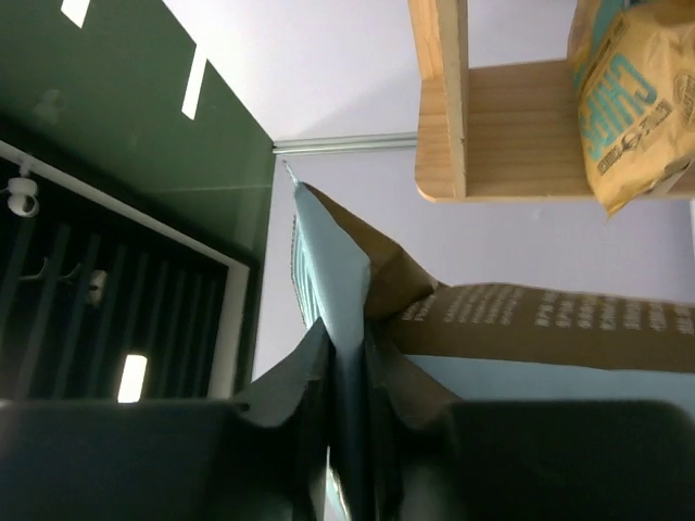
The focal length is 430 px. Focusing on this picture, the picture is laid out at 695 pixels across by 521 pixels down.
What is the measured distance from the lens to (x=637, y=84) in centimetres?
36.3

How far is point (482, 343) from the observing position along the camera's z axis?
0.130 meters

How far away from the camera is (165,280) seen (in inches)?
121.51

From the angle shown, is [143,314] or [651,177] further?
[143,314]

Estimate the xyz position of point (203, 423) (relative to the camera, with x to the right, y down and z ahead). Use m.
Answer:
(-0.014, 0.015, 0.040)

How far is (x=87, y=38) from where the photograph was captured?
188.0 cm

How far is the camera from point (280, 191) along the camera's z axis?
3.728 feet

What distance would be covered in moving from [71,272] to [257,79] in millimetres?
2273

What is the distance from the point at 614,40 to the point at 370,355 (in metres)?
0.414

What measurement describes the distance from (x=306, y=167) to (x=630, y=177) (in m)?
0.836

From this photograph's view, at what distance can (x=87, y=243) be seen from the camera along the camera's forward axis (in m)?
2.671

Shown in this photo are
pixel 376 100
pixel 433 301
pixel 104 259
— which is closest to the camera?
pixel 433 301

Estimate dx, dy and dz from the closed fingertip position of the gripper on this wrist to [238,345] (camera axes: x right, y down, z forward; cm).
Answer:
(-87.0, 59.9, 311.5)

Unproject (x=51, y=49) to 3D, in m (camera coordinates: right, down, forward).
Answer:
(-1.394, -1.003, 1.952)

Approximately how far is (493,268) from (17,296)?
2.608m

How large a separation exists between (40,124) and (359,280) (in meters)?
3.135

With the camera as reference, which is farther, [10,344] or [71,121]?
[71,121]

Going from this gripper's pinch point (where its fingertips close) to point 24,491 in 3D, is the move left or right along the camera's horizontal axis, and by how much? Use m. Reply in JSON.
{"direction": "left", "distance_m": 0.021}

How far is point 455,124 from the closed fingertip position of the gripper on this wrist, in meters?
0.306

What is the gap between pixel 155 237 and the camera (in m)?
2.993

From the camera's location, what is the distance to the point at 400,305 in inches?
5.90

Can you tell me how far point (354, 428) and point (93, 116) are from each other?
2870mm

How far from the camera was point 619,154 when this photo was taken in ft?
1.341

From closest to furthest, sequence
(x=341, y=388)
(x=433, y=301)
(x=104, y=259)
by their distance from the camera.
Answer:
(x=341, y=388) < (x=433, y=301) < (x=104, y=259)

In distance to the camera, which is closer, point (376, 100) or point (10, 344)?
point (376, 100)

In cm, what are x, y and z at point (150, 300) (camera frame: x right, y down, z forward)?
(-141.0, 24.4, 296.2)

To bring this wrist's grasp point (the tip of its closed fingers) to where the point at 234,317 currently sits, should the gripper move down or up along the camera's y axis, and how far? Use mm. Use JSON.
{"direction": "down", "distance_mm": 392}
